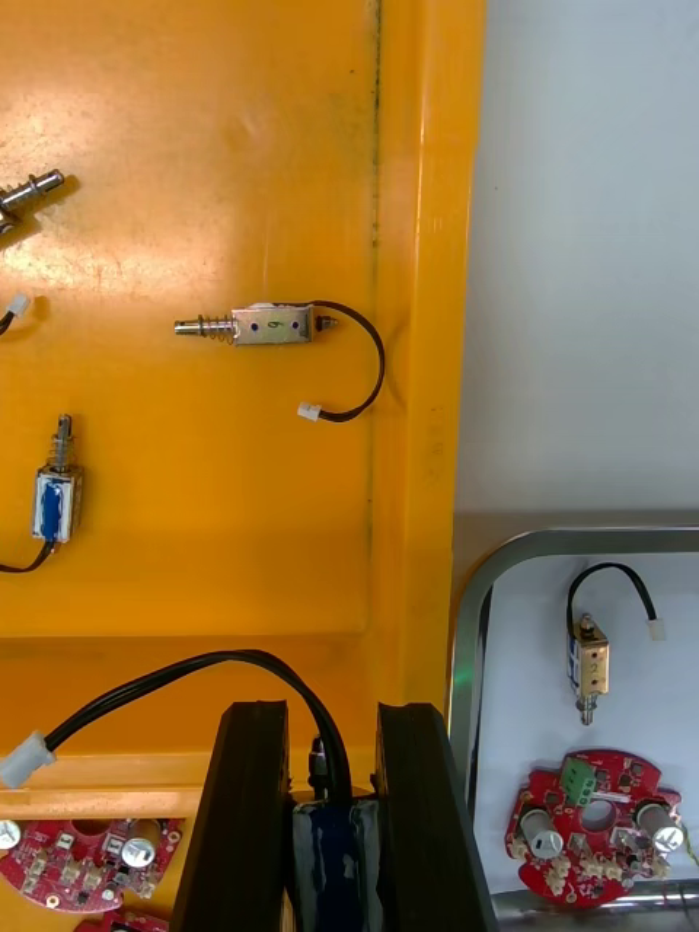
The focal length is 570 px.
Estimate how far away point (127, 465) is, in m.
0.24
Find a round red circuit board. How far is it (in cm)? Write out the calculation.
Pixel: (607, 859)
Opposite edges: (520, 859), (669, 791)
Size in pixels = √((669 − 520)² + (859 − 791)²) = 164 px
True size ≈ 8.7 cm
Distance from the camera = focal length × true size / size in pixels = 570 × 8.7 / 164 = 30.2 cm
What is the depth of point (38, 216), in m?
0.21
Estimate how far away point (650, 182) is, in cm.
22.0
